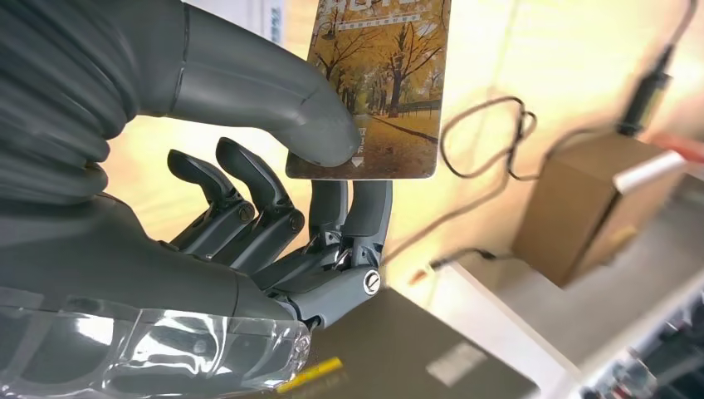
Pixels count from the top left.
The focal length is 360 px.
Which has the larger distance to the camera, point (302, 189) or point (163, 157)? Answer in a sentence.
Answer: Of point (302, 189) and point (163, 157), the camera is farther from point (302, 189).
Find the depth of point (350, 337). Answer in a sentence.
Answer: The z-distance from the camera to point (350, 337) is 0.440 metres.
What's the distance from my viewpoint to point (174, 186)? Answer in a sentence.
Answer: From where the picture was taken, point (174, 186) is about 0.331 metres away.
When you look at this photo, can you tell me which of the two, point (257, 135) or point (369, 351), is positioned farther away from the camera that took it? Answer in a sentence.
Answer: Comparing point (257, 135) with point (369, 351), the object at greater depth is point (369, 351).
